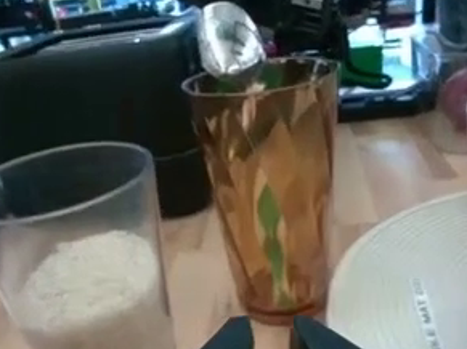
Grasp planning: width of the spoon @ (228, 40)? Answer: Probably around 4.1 centimeters.
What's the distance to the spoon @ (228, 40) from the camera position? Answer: It's about 32.5 centimeters away.
